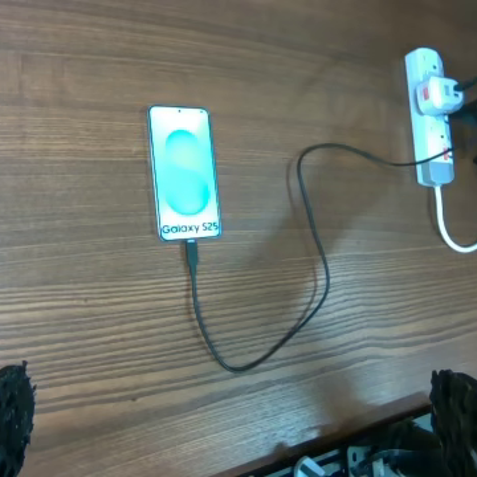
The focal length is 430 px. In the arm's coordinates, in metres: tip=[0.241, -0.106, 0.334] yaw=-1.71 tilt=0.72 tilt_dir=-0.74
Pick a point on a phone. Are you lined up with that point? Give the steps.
Phone: at (179, 125)
Going straight down, the gripper lands at: (75, 314)
Error right in the image: about 0.095 m
Error up in the image: about 0.202 m
Image right, in the arm's axes = (cos(yaw), sin(yaw)) = (cos(-1.71), sin(-1.71)) = (-0.139, -0.990)
Image up, in the arm's axes = (-sin(yaw), cos(yaw)) = (0.990, -0.139)
Move = error right * image right + error up * image up = 0.095 * (-0.139, -0.990) + 0.202 * (0.990, -0.139) = (0.187, -0.122) m
New position = tip + move = (0.241, -0.106) + (0.187, -0.122) = (0.428, -0.228) m
Length of the move = sqrt(0.187^2 + (-0.122)^2) = 0.223 m
Lined up (within 0.02 m)? 0.223 >= 0.02, so no
